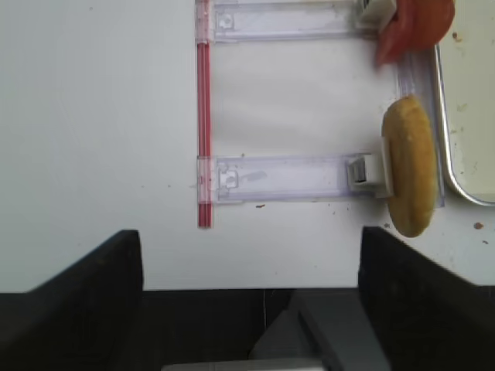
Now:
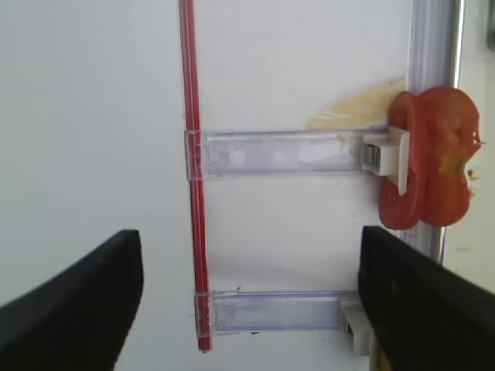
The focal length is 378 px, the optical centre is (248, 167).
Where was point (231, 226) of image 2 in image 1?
[236, 88]
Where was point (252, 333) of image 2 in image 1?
[257, 206]
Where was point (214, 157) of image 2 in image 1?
[221, 24]
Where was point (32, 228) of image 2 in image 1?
[38, 92]
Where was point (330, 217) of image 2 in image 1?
[331, 79]
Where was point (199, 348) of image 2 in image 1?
[199, 226]
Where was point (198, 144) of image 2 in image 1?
[206, 10]
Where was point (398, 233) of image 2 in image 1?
[397, 93]
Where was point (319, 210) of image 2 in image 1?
[319, 72]
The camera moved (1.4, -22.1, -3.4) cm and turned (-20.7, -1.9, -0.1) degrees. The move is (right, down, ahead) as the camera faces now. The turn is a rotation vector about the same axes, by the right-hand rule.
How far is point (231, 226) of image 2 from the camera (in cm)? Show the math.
In image 1: (236, 88)
Lens distortion: small
With the camera's turn undone = (236, 88) rotated by (20.7, 1.9, 0.1) degrees = (248, -74)
Disparity in y = -74 − 226 = -300 px
Pixels from centre = -74 − 167 = -241 px
Depth = (focal length × move down − pixels from centre × move ahead) / disparity = (378 × (-22.1) − (-241) × (-3.4)) / (-300) = (-8353.8 − 819.4) / (-300) = -9173.2 / (-300) = 30.6 cm
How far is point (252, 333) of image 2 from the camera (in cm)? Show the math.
In image 1: (257, 206)
Lens distortion: small
With the camera's turn undone = (257, 206) rotated by (20.7, 1.9, 0.1) degrees = (270, 67)
Disparity in y = 67 − 333 = -266 px
Pixels from centre = 67 − 167 = -100 px
Depth = (focal length × move down − pixels from centre × move ahead) / disparity = (378 × (-22.1) − (-100) × (-3.4)) / (-266) = (-8353.8 − 340) / (-266) = -8693.8 / (-266) = 32.7 cm
